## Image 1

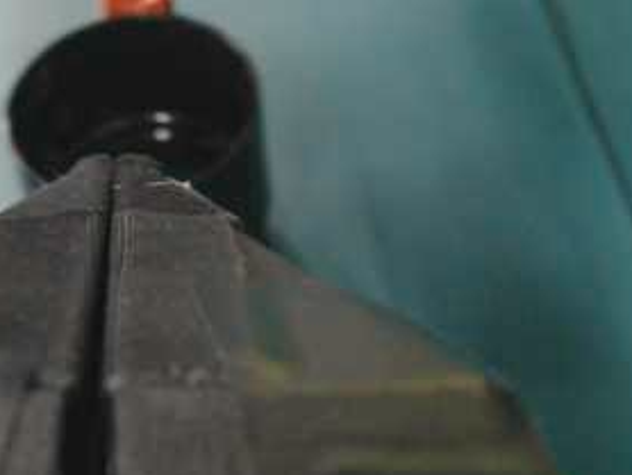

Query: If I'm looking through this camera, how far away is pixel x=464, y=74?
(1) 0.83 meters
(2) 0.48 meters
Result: 2
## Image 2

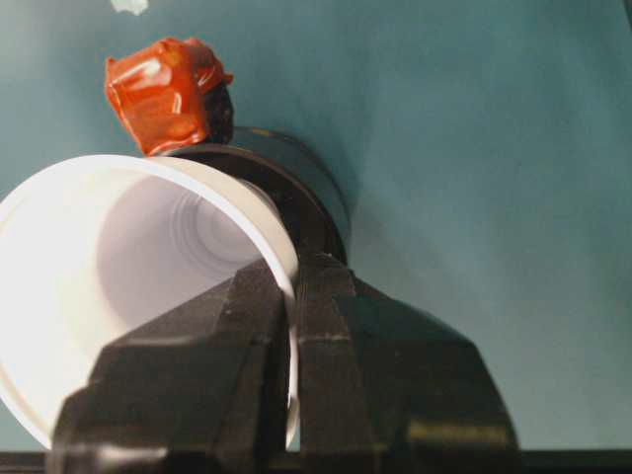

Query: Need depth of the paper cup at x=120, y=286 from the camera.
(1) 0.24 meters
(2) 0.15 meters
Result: 2
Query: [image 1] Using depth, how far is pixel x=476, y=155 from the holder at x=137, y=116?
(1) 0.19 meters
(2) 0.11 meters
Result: 2
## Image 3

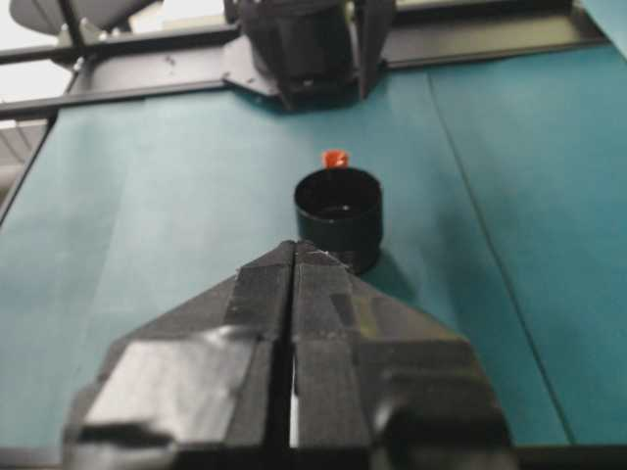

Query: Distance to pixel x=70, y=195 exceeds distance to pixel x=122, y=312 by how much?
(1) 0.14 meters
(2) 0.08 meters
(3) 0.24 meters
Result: 1
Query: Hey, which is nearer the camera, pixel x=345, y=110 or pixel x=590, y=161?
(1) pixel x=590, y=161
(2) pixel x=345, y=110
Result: 1
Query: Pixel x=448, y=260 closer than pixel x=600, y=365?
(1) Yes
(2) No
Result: 2
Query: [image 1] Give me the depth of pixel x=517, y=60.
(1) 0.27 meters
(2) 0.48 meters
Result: 2
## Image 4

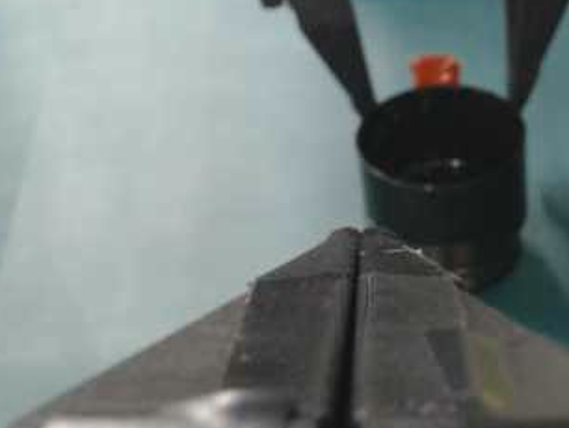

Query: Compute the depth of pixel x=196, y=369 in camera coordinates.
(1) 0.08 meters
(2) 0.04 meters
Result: 1
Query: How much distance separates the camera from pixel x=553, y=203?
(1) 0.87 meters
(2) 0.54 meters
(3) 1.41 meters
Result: 2
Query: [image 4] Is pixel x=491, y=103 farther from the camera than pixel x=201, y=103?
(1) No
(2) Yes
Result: 1
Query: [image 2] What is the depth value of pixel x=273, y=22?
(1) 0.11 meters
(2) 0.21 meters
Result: 2
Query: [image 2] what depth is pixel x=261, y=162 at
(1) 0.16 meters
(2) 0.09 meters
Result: 1
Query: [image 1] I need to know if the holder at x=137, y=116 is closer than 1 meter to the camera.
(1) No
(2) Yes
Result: 2
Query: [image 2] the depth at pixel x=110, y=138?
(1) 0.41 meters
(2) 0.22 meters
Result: 2
